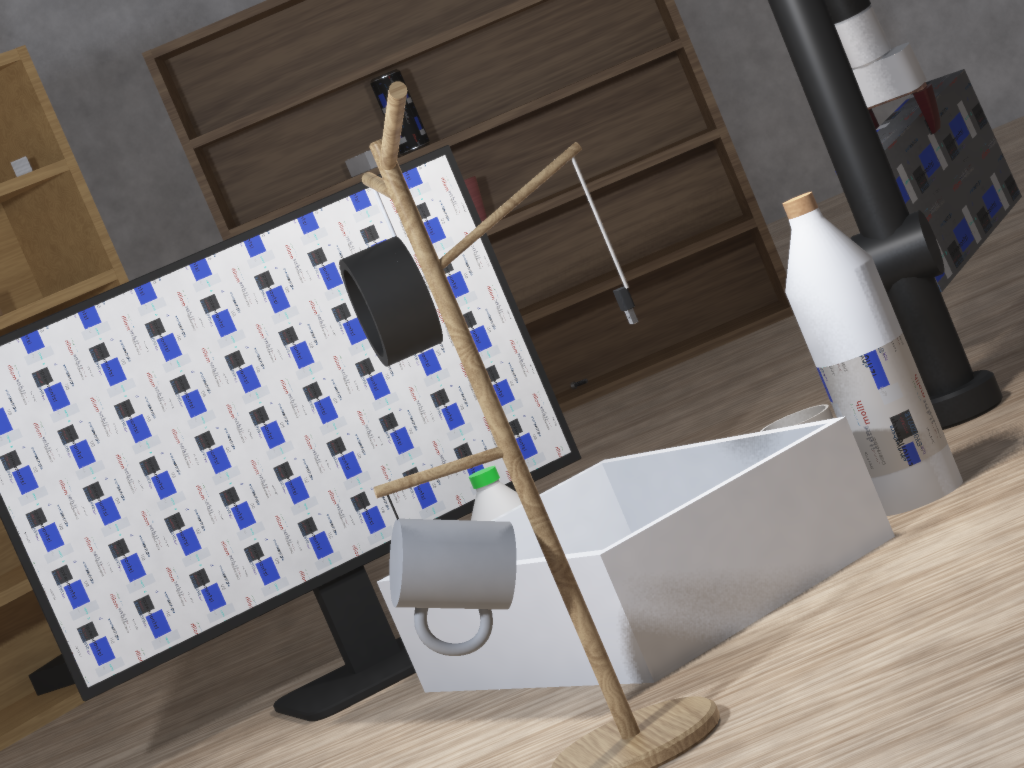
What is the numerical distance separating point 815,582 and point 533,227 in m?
2.048

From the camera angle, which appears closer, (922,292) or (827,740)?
(827,740)

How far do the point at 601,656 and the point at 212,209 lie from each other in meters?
2.249

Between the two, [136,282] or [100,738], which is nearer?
[136,282]

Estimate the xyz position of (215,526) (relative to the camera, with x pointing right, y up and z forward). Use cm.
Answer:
(-30.6, -14.7, 260.8)

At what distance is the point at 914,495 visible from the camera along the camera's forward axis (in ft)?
7.800

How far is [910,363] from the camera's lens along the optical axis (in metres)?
2.384

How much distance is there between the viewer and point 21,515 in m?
2.537

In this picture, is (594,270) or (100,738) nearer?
(100,738)

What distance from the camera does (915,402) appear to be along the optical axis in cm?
237.6

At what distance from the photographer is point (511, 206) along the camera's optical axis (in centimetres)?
192.8

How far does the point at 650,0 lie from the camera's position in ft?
13.793

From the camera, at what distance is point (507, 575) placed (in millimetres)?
1901

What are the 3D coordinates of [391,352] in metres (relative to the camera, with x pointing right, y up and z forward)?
(-0.095, 0.025, 1.981)

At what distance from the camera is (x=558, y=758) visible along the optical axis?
198.2 cm

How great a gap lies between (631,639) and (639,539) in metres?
0.085

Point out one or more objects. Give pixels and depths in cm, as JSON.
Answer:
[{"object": "monitor", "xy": [253, 440], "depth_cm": 262.6}, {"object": "USB stick", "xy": [626, 303], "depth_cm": 195.1}]

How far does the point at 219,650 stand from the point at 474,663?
3.025 feet
